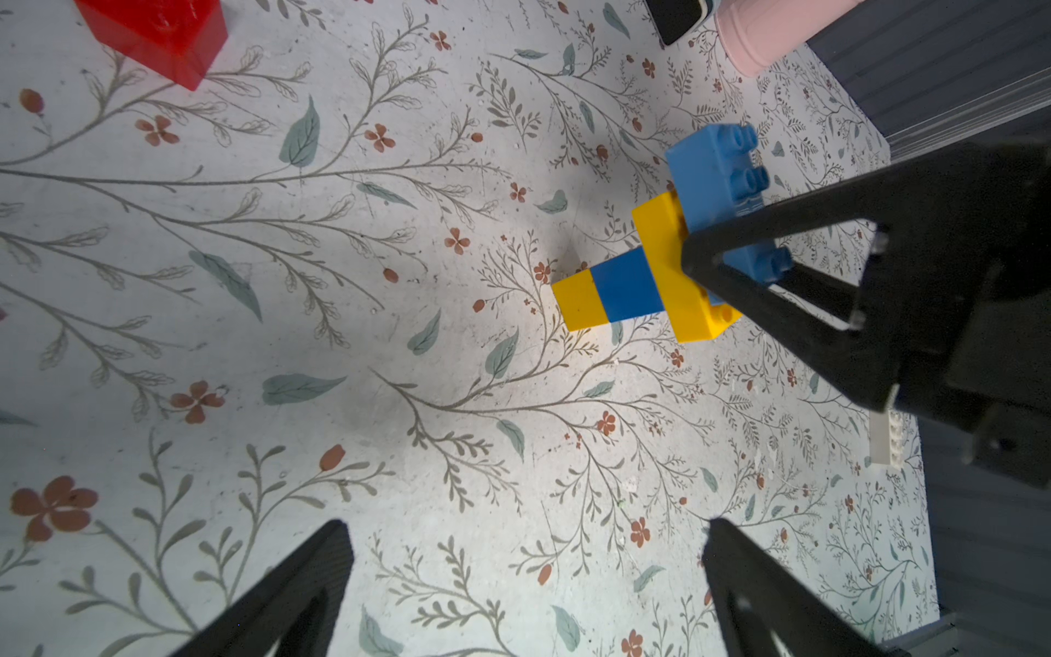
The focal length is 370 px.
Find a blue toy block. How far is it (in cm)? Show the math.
Location: (625, 283)
Endpoints: (615, 257), (637, 316)
Apparent size = √((637 − 615)² + (316 − 257)²) = 63 px
Actual size ≈ 3.0 cm
Depth = focal length × actual size ÷ apparent size = 370 × 3.0 ÷ 63 = 17.6 cm
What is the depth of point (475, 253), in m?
0.214
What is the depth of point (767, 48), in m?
0.380
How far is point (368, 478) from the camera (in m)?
0.171
